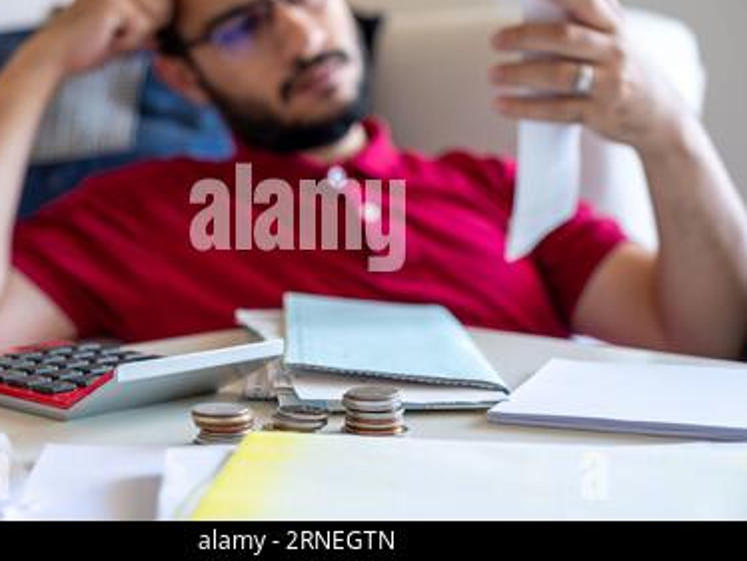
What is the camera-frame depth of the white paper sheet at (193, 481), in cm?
57.8
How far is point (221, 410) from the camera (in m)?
0.667
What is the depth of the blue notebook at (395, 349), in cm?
86.6
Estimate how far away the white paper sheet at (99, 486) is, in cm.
60.4
